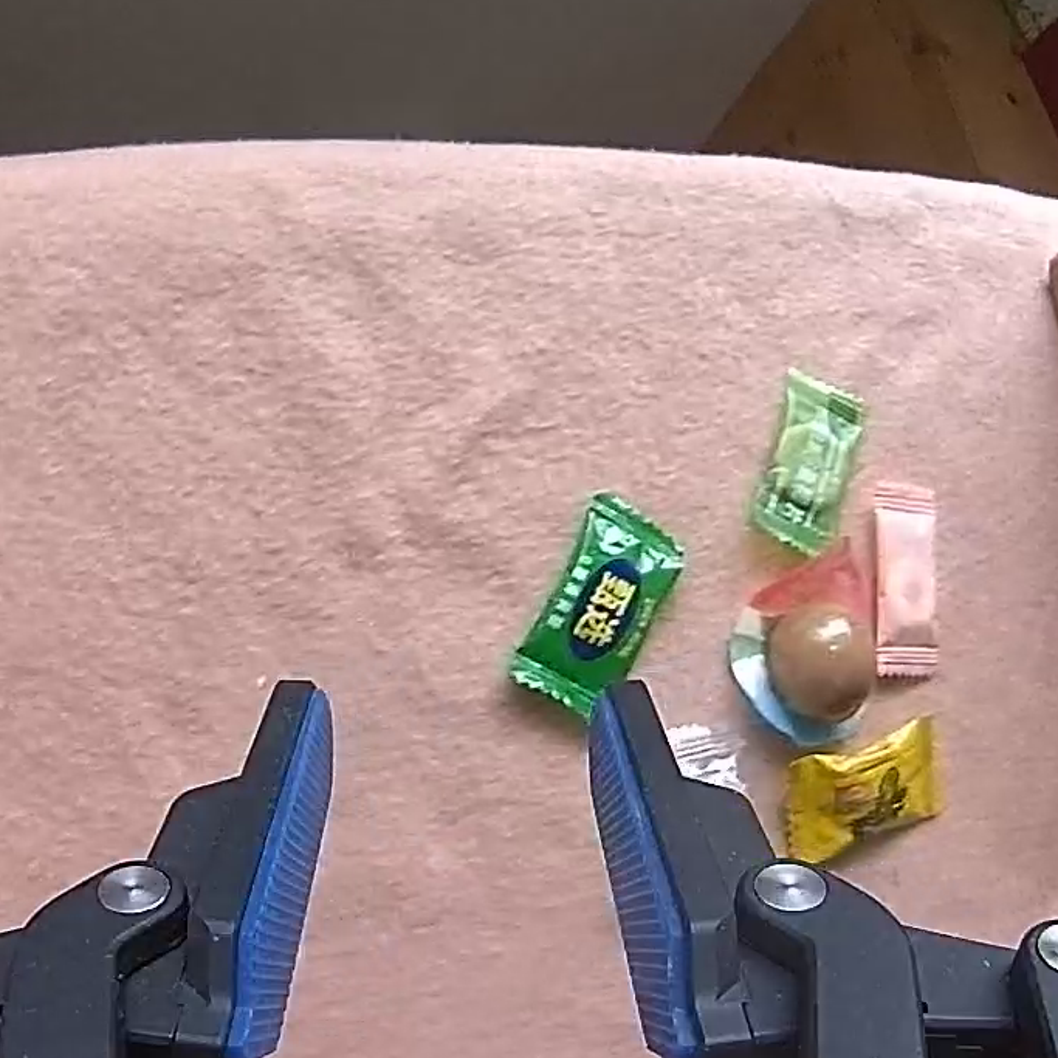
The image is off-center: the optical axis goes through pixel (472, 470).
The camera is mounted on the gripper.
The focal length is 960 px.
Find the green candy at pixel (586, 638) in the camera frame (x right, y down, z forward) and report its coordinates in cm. (2.7, 3.7, 19.8)
